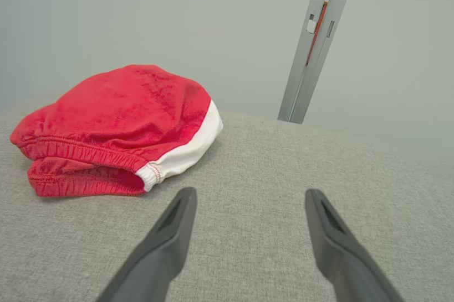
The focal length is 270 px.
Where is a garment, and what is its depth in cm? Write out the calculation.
Location: (129, 128)
Edge pixels: (30, 183), (202, 88)
Size in pixels = √((202 - 30)² + (183 - 88)²) = 196 px
Physical size ≈ 18.2 cm
Distance = focal length × physical size / size in pixels = 270 × 18.2 / 196 = 25.1 cm
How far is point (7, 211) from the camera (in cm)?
19.9
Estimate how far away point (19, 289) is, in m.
0.158
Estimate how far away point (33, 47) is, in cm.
67.0
